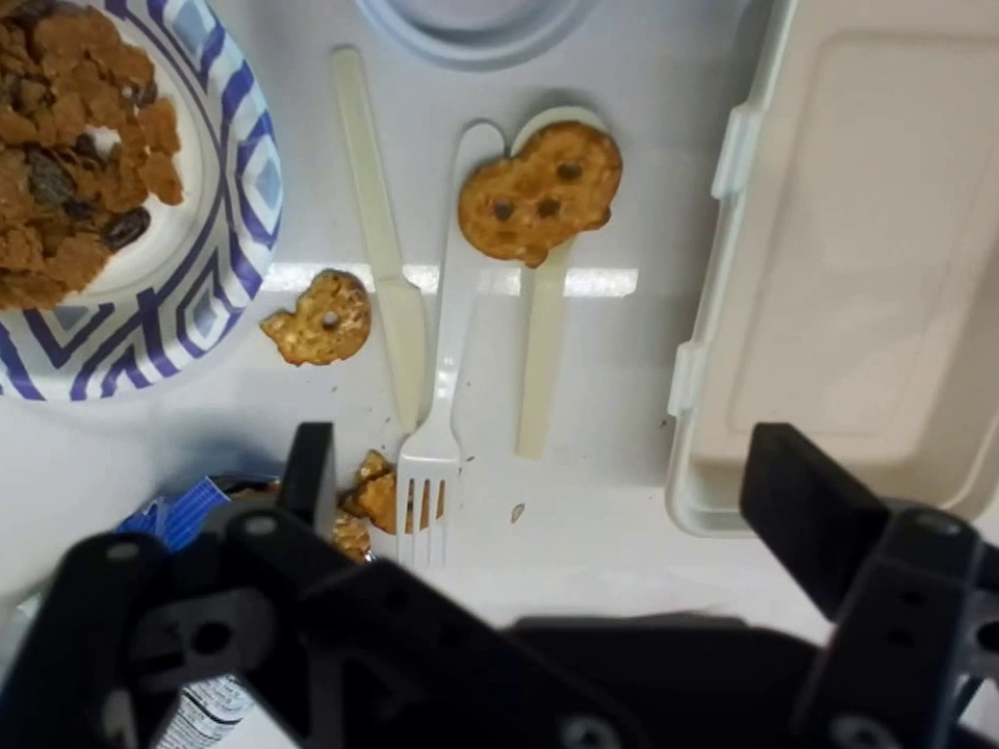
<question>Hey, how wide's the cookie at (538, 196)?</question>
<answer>3.6 cm</answer>
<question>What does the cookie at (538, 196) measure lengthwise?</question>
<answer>6.1 cm</answer>
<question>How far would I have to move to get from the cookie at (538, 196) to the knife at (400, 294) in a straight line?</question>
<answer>6.3 cm</answer>
